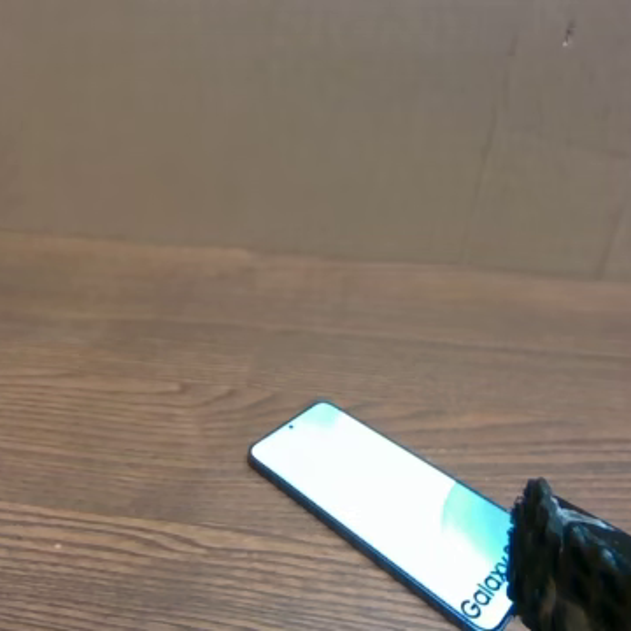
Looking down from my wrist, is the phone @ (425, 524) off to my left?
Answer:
no
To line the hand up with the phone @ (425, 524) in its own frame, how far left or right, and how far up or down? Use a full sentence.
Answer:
To center the phone @ (425, 524) on the tool axis, the gripper moves 3.7 in right and 6.2 in down.
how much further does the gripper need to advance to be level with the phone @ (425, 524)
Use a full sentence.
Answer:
Moving straight along its axis, the tool tip reaches the level of the phone @ (425, 524) after 5.9 in.
